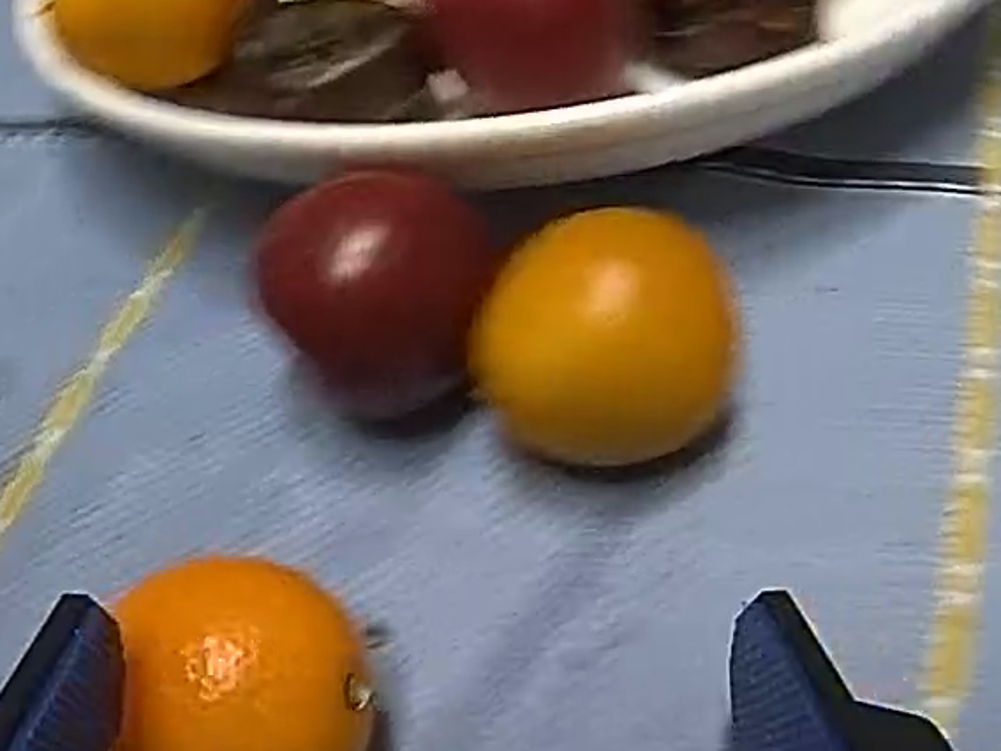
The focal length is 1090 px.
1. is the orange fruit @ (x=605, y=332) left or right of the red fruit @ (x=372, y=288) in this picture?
Right.
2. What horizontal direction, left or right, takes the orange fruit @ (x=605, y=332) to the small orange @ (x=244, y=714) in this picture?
Left.
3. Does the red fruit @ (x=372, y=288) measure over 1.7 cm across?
Yes.
